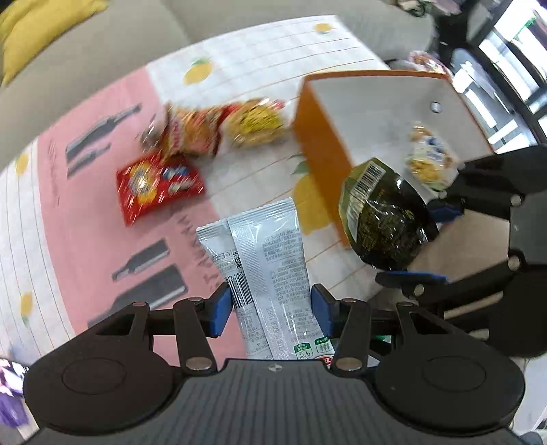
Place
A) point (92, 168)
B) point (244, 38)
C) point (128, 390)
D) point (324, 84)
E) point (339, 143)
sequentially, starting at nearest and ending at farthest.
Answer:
point (128, 390) → point (339, 143) → point (324, 84) → point (92, 168) → point (244, 38)

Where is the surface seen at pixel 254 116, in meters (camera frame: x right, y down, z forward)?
(-0.030, -0.161, 0.340)

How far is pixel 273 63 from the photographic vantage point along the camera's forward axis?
0.41 metres

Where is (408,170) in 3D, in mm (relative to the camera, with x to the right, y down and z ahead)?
(217, -95, 372)

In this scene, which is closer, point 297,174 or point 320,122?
point 320,122

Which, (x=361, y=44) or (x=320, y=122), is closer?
(x=320, y=122)

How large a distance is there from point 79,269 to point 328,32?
26.99 inches

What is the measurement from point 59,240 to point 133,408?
15.86 inches

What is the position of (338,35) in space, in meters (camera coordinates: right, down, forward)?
(0.147, -0.455, 0.462)

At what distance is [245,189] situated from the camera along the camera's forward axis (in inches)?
13.55

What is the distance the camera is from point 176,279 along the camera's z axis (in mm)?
306

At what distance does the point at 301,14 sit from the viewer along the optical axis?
1.583 feet

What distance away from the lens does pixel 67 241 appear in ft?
0.98

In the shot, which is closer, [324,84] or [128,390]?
[128,390]

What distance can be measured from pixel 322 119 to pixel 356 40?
421mm

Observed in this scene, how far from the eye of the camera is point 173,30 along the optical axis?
1.446ft

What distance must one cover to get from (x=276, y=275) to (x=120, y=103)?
0.44m

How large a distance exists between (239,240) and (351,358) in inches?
3.61

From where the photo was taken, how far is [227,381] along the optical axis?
0.05 metres

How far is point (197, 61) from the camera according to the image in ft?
1.31

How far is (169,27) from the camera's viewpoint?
0.44 m

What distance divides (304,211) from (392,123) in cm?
24.5

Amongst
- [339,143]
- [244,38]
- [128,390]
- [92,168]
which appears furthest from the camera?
[244,38]
